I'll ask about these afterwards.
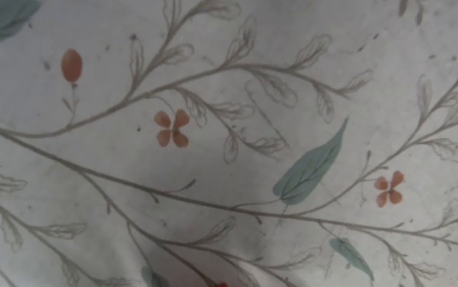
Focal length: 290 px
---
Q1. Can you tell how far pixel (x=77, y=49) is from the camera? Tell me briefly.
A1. 84mm from the camera.

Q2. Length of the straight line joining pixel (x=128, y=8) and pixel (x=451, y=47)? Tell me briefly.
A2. Roughly 110mm.

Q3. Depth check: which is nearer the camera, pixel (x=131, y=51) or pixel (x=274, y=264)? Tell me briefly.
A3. Pixel (x=131, y=51), it seems.

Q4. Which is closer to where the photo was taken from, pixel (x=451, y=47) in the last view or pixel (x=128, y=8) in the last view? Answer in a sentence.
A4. Pixel (x=128, y=8) in the last view is closer.

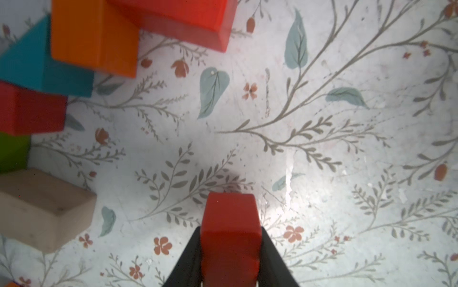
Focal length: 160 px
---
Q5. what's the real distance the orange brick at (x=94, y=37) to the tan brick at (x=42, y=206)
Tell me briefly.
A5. 107mm

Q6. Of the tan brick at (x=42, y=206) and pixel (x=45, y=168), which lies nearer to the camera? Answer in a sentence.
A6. The tan brick at (x=42, y=206) is nearer the lens.

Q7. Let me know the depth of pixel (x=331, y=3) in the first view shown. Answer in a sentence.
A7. That's 101mm.

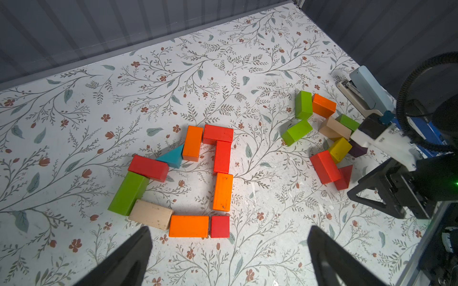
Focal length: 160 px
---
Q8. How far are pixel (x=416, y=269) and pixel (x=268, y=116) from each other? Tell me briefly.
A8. Roughly 401mm in a straight line.

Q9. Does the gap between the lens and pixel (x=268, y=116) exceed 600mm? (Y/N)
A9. N

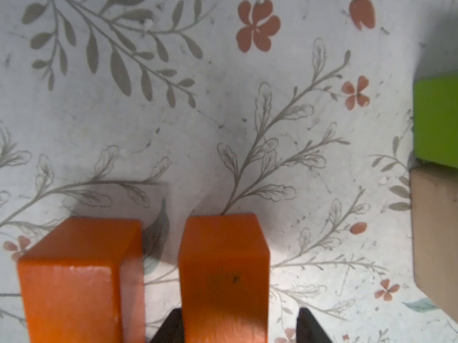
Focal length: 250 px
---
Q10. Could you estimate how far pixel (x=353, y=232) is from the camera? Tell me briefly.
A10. Maybe 113mm.

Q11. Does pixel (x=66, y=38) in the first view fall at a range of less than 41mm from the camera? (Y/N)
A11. N

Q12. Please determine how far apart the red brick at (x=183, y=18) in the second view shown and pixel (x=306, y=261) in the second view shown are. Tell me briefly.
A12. About 168mm apart.

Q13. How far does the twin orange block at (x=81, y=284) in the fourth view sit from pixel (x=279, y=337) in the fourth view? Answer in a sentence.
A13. I'd say 96mm.

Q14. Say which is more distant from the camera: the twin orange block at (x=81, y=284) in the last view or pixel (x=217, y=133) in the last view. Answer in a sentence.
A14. It's pixel (x=217, y=133) in the last view.

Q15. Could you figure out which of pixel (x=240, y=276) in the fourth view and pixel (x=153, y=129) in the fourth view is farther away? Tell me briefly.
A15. Pixel (x=153, y=129) in the fourth view.

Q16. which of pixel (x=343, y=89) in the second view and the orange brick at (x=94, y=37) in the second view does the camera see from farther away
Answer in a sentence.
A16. That's pixel (x=343, y=89) in the second view.

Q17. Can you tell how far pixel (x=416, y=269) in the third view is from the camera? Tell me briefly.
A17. Looks like 310mm.

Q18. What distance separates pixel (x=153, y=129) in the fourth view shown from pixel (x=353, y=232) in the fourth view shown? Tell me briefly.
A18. Roughly 96mm in a straight line.

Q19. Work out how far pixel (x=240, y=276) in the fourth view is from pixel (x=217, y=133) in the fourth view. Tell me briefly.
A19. roughly 50mm

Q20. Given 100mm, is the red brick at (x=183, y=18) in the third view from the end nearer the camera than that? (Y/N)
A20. Y

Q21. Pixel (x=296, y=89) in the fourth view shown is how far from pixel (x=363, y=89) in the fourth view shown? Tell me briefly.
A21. 27mm

